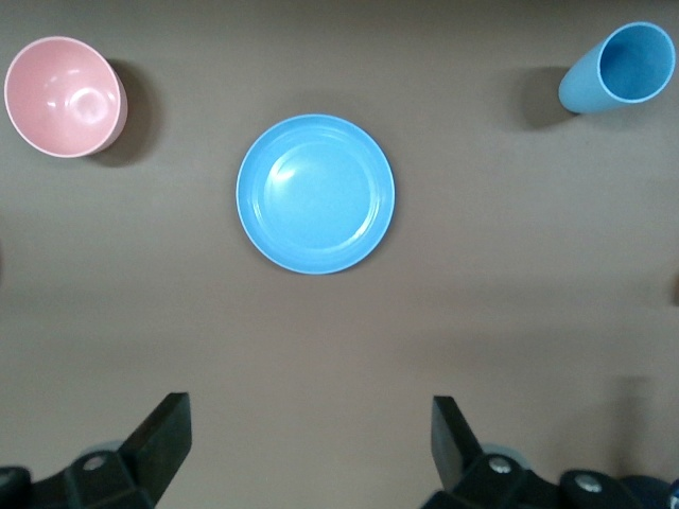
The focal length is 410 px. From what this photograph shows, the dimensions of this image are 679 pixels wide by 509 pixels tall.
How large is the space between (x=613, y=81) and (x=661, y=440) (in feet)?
1.619

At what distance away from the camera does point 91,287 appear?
0.557 meters

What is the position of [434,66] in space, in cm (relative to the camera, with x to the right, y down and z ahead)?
(11.6, -24.0, 51.5)

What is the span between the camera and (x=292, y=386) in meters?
0.571

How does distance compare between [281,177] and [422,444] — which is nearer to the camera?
[281,177]

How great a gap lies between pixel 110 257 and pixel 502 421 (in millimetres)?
586

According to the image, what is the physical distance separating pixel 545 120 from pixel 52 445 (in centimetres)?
81.7

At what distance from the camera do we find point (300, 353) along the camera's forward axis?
0.565 m

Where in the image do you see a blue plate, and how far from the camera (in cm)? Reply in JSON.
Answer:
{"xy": [316, 194], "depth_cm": 53.2}

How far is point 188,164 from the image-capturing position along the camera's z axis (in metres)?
0.535

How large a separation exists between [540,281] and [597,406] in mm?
200

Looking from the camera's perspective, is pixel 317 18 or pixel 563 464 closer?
pixel 317 18

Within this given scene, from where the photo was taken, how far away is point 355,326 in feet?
1.831

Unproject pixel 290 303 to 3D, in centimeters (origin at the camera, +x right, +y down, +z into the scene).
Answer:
(-7.0, 6.4, 55.6)

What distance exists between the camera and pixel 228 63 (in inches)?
20.40

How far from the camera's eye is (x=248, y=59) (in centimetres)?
51.7

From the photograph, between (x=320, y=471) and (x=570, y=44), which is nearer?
(x=570, y=44)

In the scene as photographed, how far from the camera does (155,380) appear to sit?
0.573 metres
